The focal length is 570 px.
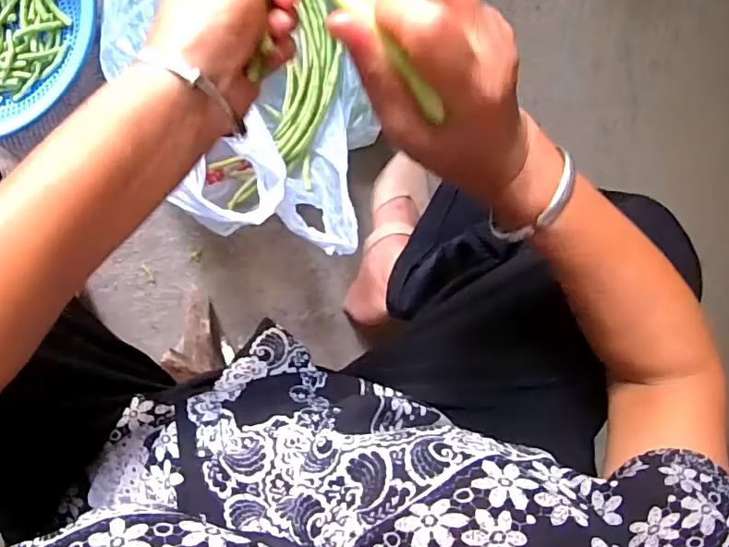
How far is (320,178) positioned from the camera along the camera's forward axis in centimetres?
65.5

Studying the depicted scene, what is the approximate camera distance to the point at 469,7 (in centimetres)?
20.5

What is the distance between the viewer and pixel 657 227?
392 millimetres

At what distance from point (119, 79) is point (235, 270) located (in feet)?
1.750

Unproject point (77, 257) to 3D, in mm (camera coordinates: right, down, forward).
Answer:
(-117, -5, 212)

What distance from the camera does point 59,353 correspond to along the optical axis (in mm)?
831

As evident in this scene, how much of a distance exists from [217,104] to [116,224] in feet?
0.219

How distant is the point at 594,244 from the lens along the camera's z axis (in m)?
0.290

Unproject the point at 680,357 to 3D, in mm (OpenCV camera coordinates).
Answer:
(194, 54, 304)

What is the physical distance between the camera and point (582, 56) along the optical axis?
2.828 feet

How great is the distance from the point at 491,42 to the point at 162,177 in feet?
0.490

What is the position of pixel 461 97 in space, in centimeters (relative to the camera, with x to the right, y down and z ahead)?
(3.9, -6.6, 20.9)

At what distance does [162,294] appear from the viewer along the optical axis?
26.70 inches

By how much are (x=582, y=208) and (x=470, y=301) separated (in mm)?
152

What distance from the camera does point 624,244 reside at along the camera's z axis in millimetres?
293

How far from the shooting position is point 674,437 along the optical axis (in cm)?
29.1
